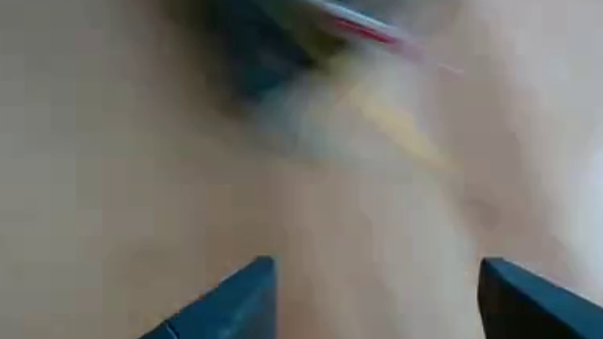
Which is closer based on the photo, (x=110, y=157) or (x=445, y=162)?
(x=110, y=157)

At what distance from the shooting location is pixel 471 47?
0.192 m

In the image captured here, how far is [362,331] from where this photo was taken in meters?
0.160

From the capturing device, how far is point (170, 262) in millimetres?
149

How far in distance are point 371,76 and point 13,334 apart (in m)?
0.129

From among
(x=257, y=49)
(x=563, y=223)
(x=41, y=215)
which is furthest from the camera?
(x=563, y=223)

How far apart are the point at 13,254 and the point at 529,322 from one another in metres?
0.125

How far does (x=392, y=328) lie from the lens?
16.3 centimetres

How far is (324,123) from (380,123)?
0.020 metres

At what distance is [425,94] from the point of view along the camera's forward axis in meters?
0.183

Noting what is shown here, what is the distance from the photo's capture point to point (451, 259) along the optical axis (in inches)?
6.85

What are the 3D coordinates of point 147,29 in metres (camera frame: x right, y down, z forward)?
(-0.045, -0.041, 0.160)

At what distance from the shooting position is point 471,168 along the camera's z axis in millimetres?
183

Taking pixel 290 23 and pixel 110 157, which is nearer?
pixel 110 157

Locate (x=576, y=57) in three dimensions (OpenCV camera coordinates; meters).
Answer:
(0.111, -0.046, 0.206)

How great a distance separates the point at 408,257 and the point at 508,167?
0.176 feet

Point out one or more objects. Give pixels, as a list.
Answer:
- cables (374,37)

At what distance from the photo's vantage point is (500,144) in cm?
18.8
